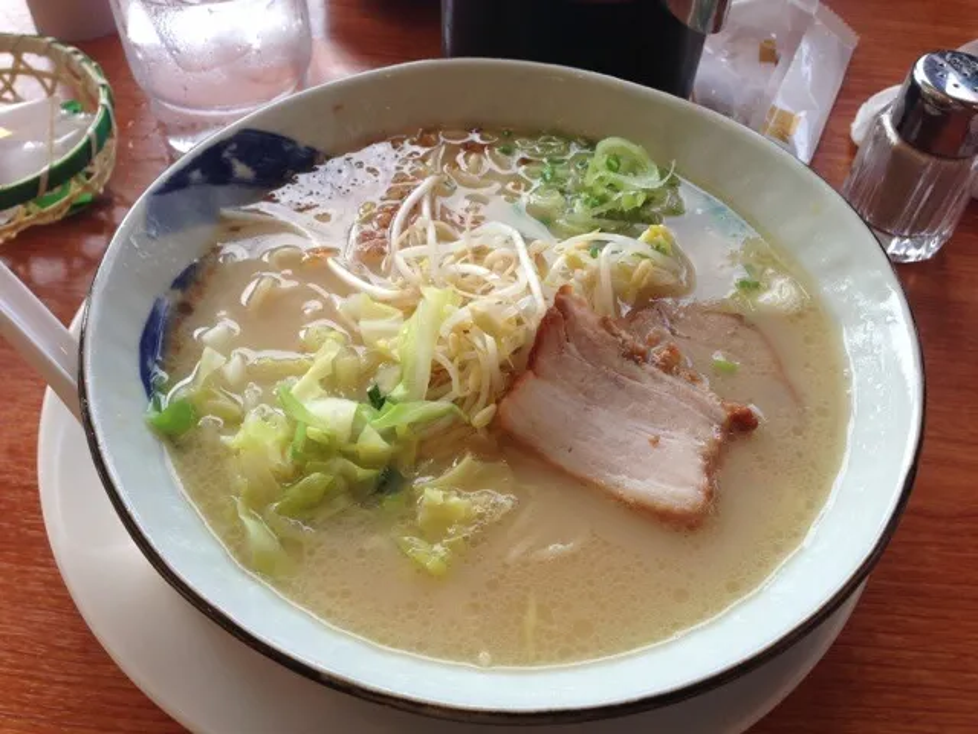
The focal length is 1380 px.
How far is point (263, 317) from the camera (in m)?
0.392
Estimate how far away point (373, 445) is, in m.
0.348
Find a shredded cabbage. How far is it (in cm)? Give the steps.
Position in the image: (420, 343)
Opposite edges: (404, 399), (437, 289)
Size in pixels = sqrt((437 - 404)**2 + (399 - 289)**2) = 115 px
Actual size ~ 3.1 cm
Depth = focal length * actual size / size in pixels = 1380 * 3.1 / 115 = 37.2 cm
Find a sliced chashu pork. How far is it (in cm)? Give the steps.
Position in the image: (619, 415)
Opposite edges: (531, 354), (711, 479)
Size in pixels = sqrt((711 - 531)**2 + (479 - 354)**2) = 219 px
Actual size ~ 5.8 cm
Depth = focal length * actual size / size in pixels = 1380 * 5.8 / 219 = 36.5 cm
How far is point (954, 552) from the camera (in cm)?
37.6
